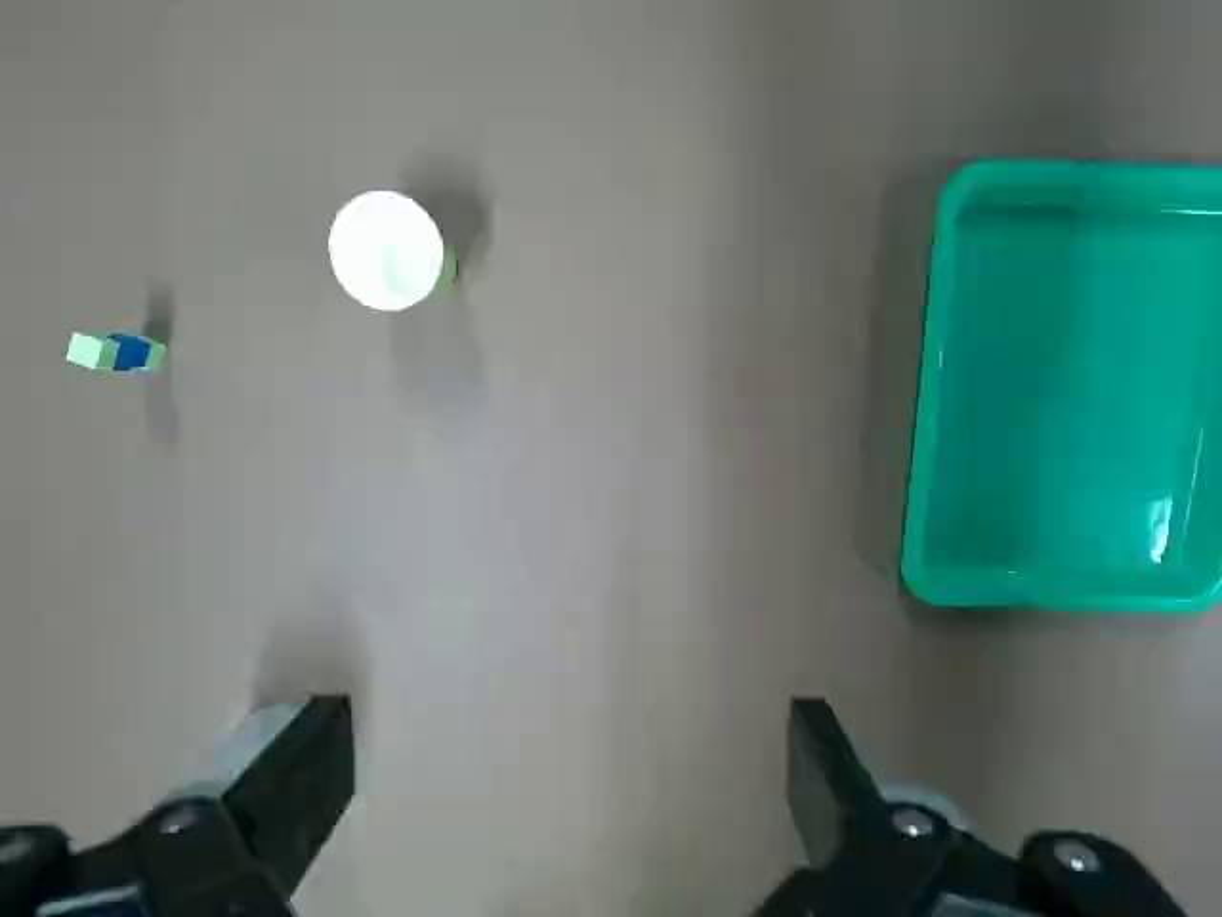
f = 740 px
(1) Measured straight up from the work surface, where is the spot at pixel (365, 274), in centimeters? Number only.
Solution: 9.2
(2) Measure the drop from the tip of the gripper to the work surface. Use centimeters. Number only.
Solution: 43.9
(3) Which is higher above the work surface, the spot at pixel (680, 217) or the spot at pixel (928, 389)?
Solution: spot at pixel (928, 389)
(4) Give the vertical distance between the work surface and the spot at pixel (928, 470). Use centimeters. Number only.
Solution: 3.0
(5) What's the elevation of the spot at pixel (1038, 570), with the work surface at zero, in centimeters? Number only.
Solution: 1.5
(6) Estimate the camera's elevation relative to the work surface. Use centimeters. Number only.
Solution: 58.6
